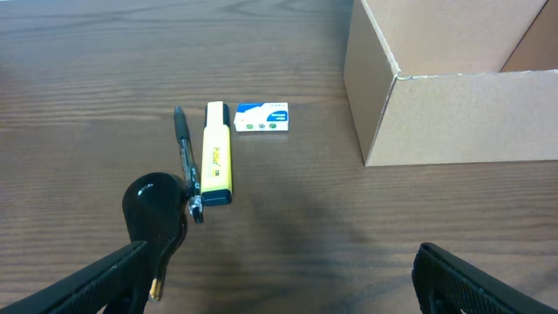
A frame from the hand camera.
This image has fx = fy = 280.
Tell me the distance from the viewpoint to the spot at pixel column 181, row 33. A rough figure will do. Around 41 cm.
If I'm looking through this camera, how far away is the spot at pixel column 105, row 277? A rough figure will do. Around 7 cm.
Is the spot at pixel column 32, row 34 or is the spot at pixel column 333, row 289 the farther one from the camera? The spot at pixel column 32, row 34.
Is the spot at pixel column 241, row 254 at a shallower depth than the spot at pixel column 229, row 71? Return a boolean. True
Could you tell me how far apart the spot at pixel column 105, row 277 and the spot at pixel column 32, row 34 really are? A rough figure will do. Around 53 cm.
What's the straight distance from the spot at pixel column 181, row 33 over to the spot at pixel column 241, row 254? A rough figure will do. Around 35 cm.
